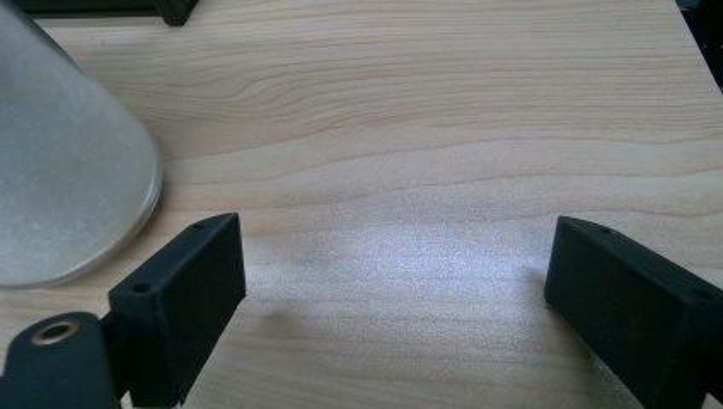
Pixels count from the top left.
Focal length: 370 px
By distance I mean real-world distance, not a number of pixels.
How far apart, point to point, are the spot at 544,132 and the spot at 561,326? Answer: Best guess: 0.090 meters.
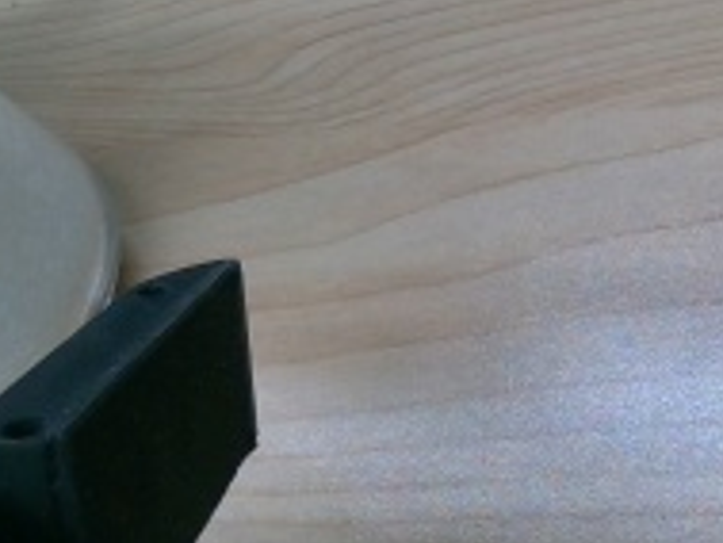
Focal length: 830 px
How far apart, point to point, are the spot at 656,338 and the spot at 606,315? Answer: Best guess: 0.011 meters.
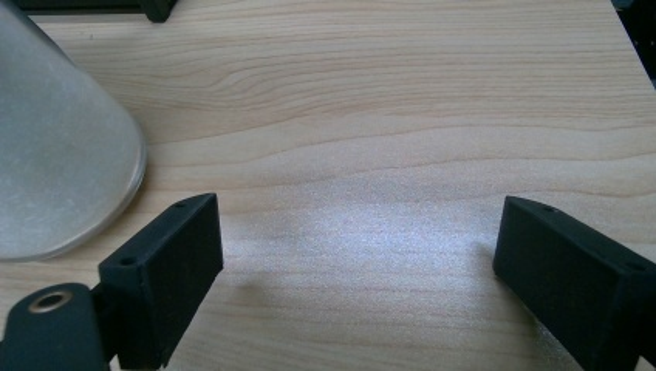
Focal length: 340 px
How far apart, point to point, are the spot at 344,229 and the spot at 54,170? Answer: Best guess: 0.120 meters.
